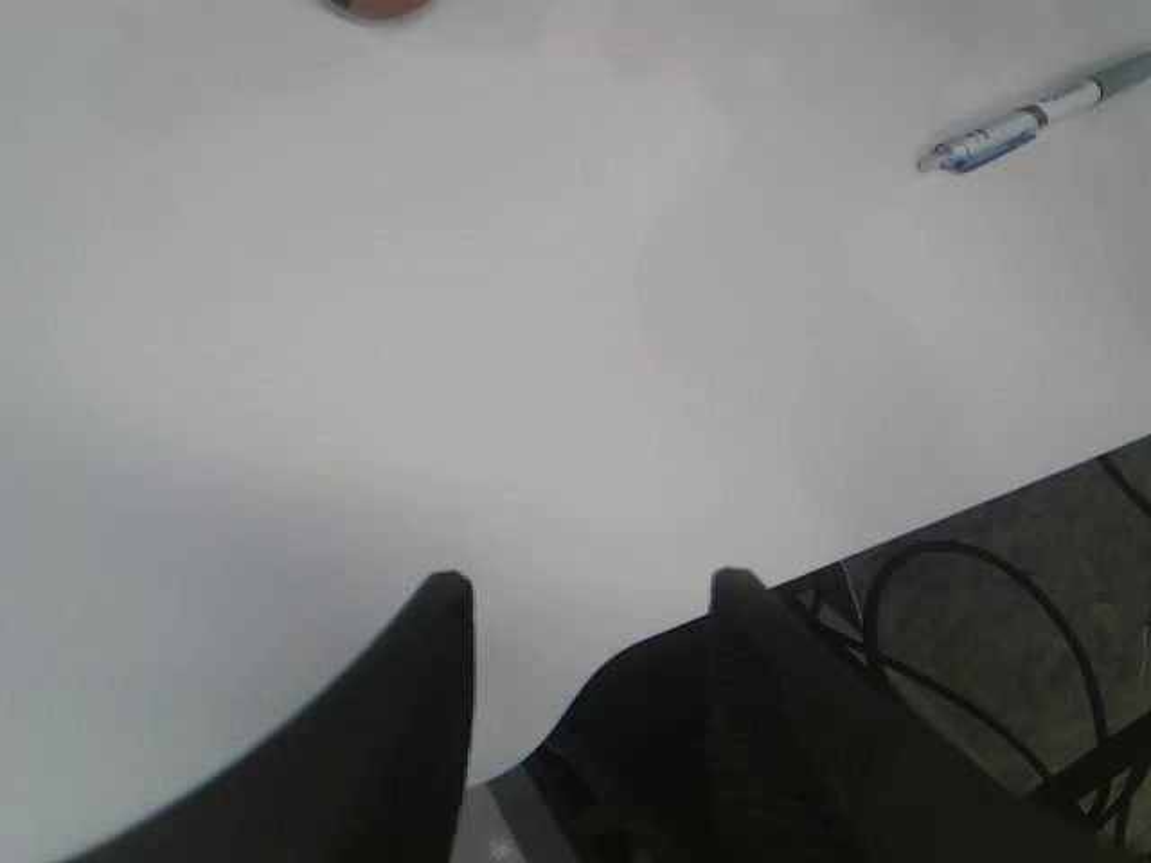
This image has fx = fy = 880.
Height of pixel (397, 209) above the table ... 0 mm
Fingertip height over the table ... 197 mm
